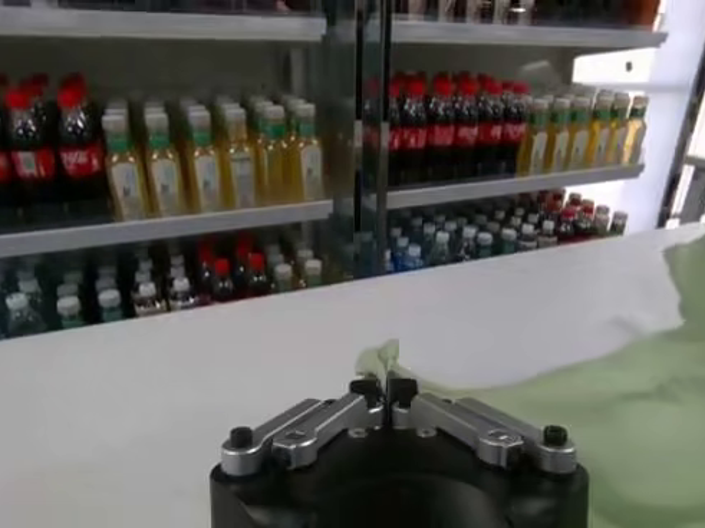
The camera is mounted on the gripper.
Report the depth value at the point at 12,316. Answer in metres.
0.878 m
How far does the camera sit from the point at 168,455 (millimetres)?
298 mm
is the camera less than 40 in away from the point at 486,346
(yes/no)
yes
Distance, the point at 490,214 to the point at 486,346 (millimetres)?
1089 mm
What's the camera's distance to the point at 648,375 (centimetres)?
37.6 cm
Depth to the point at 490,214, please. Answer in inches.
56.6 in
